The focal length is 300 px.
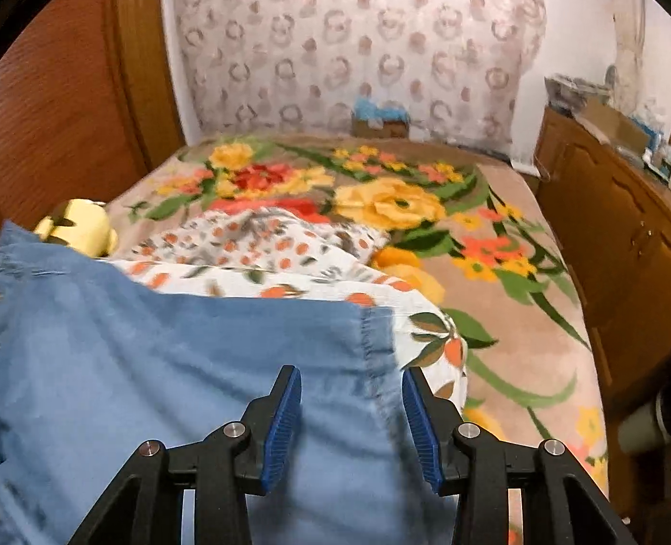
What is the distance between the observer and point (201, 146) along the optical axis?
43.29 inches

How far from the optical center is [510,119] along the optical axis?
1307 mm

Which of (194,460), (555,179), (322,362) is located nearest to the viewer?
(194,460)

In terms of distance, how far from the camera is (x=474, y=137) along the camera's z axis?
1446 millimetres

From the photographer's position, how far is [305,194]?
2.625 feet

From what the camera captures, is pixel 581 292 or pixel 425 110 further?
pixel 425 110

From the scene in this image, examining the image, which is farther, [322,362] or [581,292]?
[581,292]

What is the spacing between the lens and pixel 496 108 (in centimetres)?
129.7

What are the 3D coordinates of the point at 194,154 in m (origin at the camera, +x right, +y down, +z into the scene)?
(-0.564, -0.483, 1.050)

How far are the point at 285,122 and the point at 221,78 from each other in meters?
0.538

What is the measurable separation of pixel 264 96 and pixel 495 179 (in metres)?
1.371

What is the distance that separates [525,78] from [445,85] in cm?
48.0

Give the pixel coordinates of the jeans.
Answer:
[162, 357]

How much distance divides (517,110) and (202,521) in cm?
189.5

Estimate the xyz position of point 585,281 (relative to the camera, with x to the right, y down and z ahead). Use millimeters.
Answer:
(1028, 9, 928)

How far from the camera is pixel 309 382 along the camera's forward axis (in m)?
0.153

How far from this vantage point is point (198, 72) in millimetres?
1459

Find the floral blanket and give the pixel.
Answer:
[520,299]

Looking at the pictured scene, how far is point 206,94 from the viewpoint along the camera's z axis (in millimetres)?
1561
